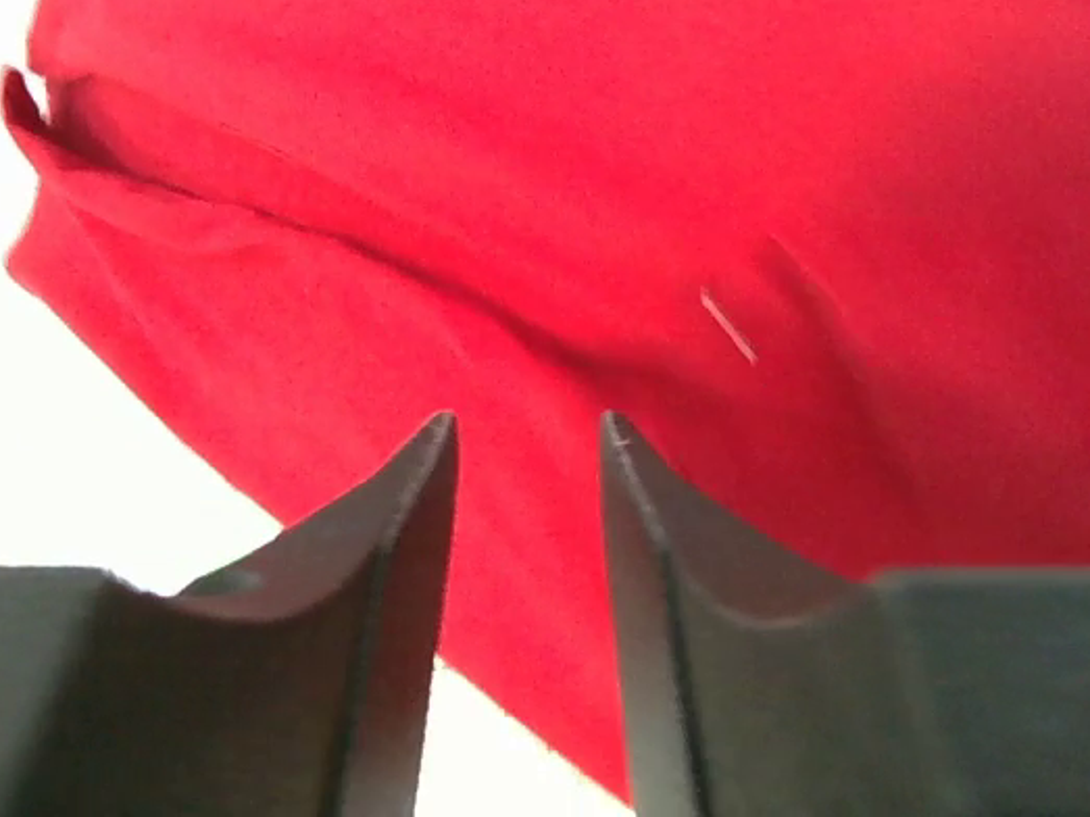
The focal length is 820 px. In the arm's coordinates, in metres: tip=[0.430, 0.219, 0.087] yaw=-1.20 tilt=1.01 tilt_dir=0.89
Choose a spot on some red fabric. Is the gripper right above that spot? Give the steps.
Red fabric: at (434, 107)
Going straight down, the gripper lands at: (699, 394)
Error right in the picture ≈ -0.085 m
Error up in the picture ≈ 0.080 m
Picture right, in the arm's axes = (cos(yaw), sin(yaw)) = (cos(-1.20), sin(-1.20)) = (0.362, -0.932)
Picture up, in the arm's axes = (-sin(yaw), cos(yaw)) = (0.932, 0.362)
Move = error right · picture right + error up · picture up = -0.085 · (0.362, -0.932) + 0.080 · (0.932, 0.362) = (0.044, 0.108) m
New position = tip + move = (0.430, 0.219) + (0.044, 0.108) = (0.474, 0.327) m
Distance to move = √(0.044² + 0.108²) = 0.117 m
Lined up (within 0.02 m)? 0.117 ≥ 0.02, so no
